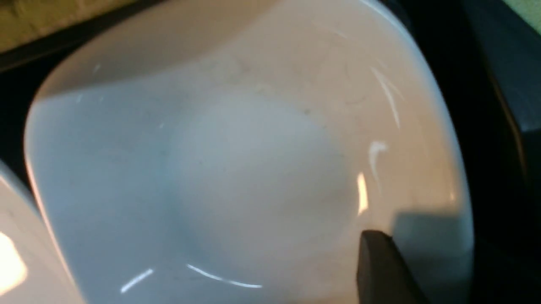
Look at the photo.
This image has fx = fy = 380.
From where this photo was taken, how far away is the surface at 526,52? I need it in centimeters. ~9.0 cm
